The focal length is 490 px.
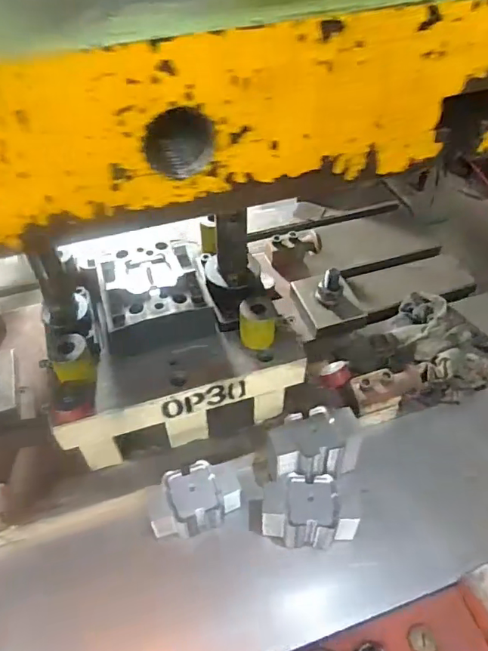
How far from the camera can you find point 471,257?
1984 millimetres

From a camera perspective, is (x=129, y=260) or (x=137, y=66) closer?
(x=137, y=66)

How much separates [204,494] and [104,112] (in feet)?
1.469

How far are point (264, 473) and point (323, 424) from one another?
114 millimetres

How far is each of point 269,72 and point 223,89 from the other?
0.020 meters

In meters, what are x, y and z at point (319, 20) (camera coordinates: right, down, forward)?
(0.030, -0.119, 0.191)

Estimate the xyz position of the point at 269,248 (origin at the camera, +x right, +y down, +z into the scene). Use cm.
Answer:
(4.2, -12.8, 81.4)

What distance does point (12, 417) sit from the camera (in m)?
0.619

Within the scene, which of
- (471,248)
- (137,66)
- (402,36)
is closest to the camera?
(137,66)

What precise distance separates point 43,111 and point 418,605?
1.871ft

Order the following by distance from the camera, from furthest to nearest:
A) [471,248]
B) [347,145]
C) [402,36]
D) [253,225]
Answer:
[471,248]
[253,225]
[347,145]
[402,36]

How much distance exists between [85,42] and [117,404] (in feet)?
1.367

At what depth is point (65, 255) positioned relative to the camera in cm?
62.0

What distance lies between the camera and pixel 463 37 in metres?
0.214

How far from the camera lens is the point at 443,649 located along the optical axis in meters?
0.498

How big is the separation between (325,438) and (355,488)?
103 millimetres

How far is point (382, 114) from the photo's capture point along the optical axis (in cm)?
23.0

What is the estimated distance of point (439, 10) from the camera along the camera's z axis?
203mm

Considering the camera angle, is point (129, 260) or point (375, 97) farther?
point (129, 260)

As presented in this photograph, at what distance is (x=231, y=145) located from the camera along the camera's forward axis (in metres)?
0.216

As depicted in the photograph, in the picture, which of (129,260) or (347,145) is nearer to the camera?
(347,145)

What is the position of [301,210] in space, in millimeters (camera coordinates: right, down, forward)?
(117, -232, 986)

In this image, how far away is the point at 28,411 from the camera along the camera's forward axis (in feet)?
2.068
